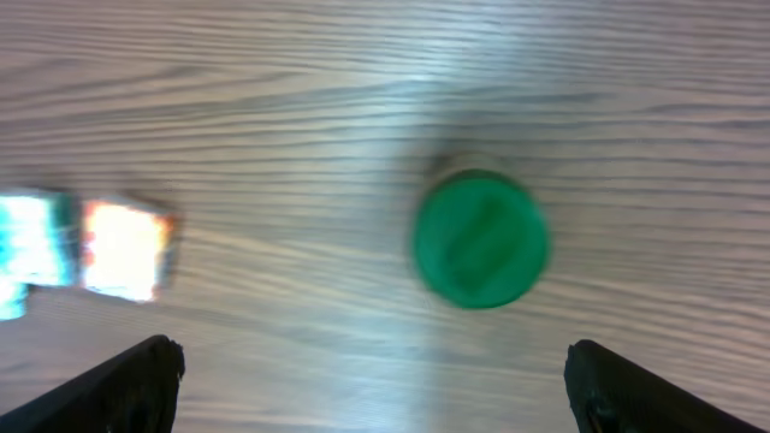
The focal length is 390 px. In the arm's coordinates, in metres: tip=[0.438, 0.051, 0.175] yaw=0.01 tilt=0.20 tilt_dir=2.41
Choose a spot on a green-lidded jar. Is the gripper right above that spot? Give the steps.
Green-lidded jar: at (479, 236)
Where the gripper would land: (413, 230)
Error right in the image ≈ 0.031 m
Error up in the image ≈ 0.000 m
Image right, in the arm's axes = (cos(yaw), sin(yaw)) = (cos(0.01), sin(0.01)) = (1.000, 0.010)
Image up, in the arm's axes = (-sin(yaw), cos(yaw)) = (-0.010, 1.000)
Move = error right × image right + error up × image up = 0.031 × (1.000, 0.010) + 0.000 × (-0.010, 1.000) = (0.031, 0.000) m
Goal = tip + move = (0.438, 0.051) + (0.031, 0.000) = (0.469, 0.051) m
Distance to move = √(0.031² + 0.000²) = 0.031 m
Lined up (within 0.02 m)? 0.031 ≥ 0.02, so no
